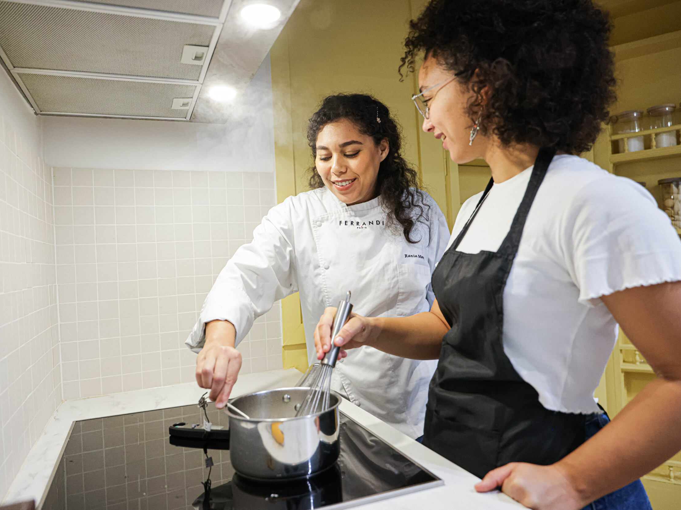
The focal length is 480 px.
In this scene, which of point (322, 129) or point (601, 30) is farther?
point (322, 129)

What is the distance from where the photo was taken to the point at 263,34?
44.7 inches

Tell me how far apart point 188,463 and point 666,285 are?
35.6 inches

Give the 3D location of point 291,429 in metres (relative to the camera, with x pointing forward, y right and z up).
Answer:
(0.72, -0.07, -0.26)

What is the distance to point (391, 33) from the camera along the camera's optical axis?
2274 mm

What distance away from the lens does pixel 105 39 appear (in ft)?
3.59

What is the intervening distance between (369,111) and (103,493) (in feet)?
3.78

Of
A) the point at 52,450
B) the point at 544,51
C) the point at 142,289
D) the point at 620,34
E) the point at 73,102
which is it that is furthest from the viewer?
the point at 620,34

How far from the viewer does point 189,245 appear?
6.36ft

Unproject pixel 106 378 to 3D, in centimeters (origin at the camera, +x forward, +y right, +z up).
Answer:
(182, -89, -47)

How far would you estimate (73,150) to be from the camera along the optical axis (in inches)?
70.2

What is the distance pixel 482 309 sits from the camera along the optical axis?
76 cm

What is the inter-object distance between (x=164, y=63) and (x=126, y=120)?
27.3 inches

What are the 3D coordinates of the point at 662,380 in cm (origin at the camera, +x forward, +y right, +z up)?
(59, 41, -16)

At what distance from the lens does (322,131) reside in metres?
1.41

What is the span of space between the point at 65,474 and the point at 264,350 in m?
1.10

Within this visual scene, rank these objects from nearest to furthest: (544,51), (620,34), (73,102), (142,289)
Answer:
(544,51) → (73,102) → (142,289) → (620,34)

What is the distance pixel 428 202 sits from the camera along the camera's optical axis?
154 cm

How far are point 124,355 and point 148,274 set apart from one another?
12.7 inches

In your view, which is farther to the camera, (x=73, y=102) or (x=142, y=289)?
(x=142, y=289)

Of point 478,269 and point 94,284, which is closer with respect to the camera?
point 478,269

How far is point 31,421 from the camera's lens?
1262 mm

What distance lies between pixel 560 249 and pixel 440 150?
178 cm
